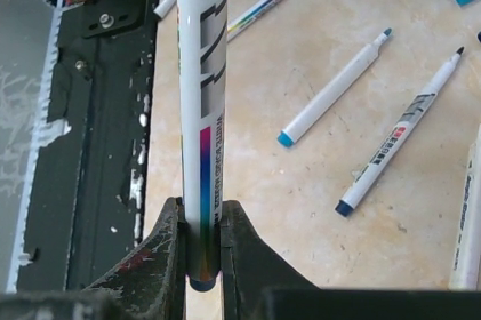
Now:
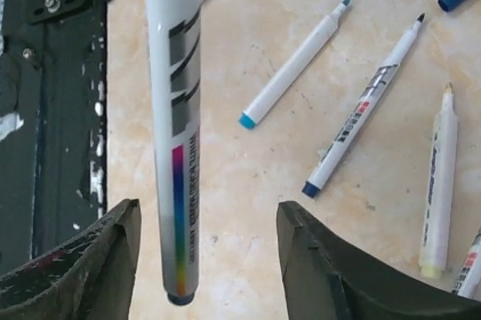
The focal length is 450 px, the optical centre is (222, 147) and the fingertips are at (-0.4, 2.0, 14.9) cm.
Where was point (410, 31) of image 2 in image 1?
[449, 62]
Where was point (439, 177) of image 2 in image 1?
[472, 204]
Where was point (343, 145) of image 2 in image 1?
[378, 167]
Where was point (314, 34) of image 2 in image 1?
[355, 61]
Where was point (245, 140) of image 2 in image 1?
[282, 157]
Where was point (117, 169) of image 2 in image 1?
[156, 178]
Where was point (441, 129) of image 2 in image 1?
[476, 158]
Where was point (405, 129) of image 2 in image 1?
[439, 156]
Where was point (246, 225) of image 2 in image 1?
[278, 239]
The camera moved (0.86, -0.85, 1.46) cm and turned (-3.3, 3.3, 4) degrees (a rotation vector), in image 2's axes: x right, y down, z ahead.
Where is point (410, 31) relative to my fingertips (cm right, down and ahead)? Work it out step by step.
Match in image 1: (449, 62)
Lens distortion: small
Corrected for the turn = (449, 62) rotated by (3.3, -3.3, -4) degrees = (413, 23)
Disparity in y = 23 - 31 = -8 px, too small to triangulate
Estimated depth ≈ 27.8 cm
Right of the camera ≈ 11.7 cm
Down from the camera ≈ -7.3 cm
Offset = (right, down, depth) - fingertips = (11.7, -7.3, 27.8) - (-0.4, 2.0, 14.9) = (12.1, -9.3, 12.9) cm
Between the fingers? no
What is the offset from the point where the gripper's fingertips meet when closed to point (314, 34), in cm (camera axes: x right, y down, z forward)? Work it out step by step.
Match in image 1: (355, 61)
Lens distortion: small
Corrected for the turn = (355, 61) rotated by (3.3, -3.3, -4) degrees = (322, 27)
Disparity in x = 322 - 314 = 8 px, too small to triangulate
Estimated depth ≈ 29.9 cm
Right of the camera = (x - centre x) * depth / focal length = (314 - 222) * 29.9 / 450 = 6.1 cm
Down from the camera = (y - centre y) * depth / focal length = (34 - 147) * 29.9 / 450 = -7.5 cm
Offset = (right, down, depth) - fingertips = (6.1, -7.5, 29.9) - (-0.4, 2.0, 14.9) = (6.5, -9.5, 15.0) cm
Between the fingers? no
